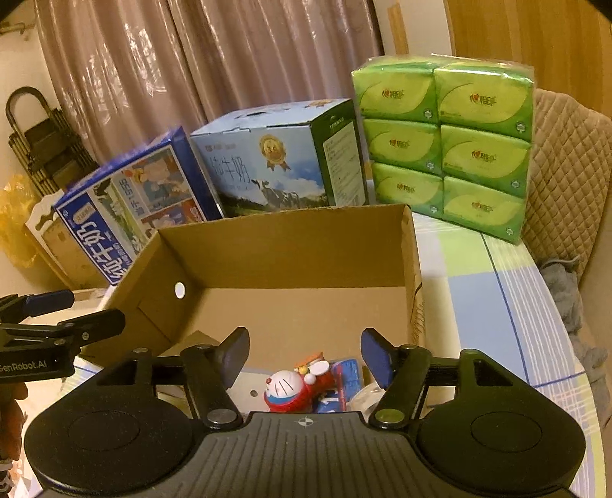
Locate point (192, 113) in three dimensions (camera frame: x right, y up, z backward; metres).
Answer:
(-0.592, 0.787, -1.247)

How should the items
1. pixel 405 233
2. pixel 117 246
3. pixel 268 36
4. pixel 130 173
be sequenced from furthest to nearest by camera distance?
pixel 268 36
pixel 117 246
pixel 130 173
pixel 405 233

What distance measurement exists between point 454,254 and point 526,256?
12.1 centimetres

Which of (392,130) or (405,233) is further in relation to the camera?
(392,130)

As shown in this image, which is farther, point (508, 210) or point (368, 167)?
point (368, 167)

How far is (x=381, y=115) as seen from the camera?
0.375 meters

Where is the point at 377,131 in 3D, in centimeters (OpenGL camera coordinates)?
(11.0, 20.9, -40.2)

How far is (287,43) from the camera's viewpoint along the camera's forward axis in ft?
3.236

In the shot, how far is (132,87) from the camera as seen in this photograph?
1109mm

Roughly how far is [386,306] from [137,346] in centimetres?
32.5

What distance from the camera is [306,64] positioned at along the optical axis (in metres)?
1.042

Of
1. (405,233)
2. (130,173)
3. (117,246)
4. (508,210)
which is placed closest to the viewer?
(405,233)

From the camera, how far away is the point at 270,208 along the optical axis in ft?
1.551

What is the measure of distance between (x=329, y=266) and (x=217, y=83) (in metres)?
1.217

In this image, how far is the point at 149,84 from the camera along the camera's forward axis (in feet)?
3.630

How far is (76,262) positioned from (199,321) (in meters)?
1.081

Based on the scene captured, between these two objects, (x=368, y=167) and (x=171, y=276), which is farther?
(x=368, y=167)

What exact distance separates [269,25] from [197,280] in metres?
1.177

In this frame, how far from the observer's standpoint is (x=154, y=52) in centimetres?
98.6

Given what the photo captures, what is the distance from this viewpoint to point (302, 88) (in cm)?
113.0

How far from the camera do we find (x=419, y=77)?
29.3 centimetres

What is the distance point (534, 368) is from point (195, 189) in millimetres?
544

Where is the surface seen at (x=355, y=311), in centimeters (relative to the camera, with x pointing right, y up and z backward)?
(6.1, -5.8, -35.3)
